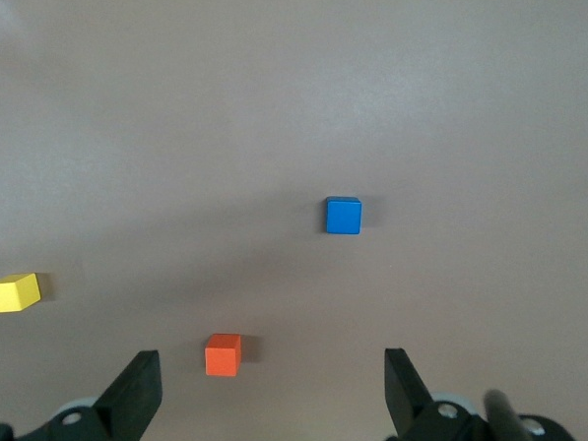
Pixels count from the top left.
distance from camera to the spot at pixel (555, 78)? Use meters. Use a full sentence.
The spot at pixel (555, 78) sits 0.544 m from the camera.

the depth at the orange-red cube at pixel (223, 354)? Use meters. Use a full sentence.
The distance from the camera to the orange-red cube at pixel (223, 354) is 0.616 m.

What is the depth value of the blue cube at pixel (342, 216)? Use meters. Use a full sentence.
The blue cube at pixel (342, 216) sits 0.562 m from the camera.

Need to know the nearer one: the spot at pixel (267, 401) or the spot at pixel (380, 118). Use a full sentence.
In the comparison between the spot at pixel (267, 401) and the spot at pixel (380, 118), the closer to the camera is the spot at pixel (380, 118).

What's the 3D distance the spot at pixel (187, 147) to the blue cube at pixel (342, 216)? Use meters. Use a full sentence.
The vector from the spot at pixel (187, 147) to the blue cube at pixel (342, 216) has a length of 0.265 m.

